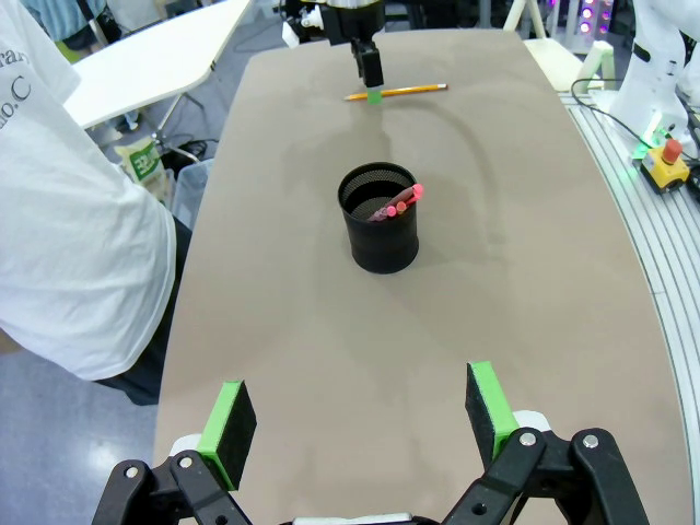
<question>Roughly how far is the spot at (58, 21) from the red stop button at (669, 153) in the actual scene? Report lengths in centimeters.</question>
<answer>309.4 cm</answer>
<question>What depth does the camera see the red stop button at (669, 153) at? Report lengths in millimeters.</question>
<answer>550 mm</answer>
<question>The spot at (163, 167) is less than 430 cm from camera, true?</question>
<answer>Yep</answer>
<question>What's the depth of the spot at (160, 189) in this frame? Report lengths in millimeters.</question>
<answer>1801 mm</answer>
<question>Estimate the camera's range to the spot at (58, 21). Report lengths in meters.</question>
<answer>1.683 m</answer>
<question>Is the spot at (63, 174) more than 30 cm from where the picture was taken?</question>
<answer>Yep</answer>
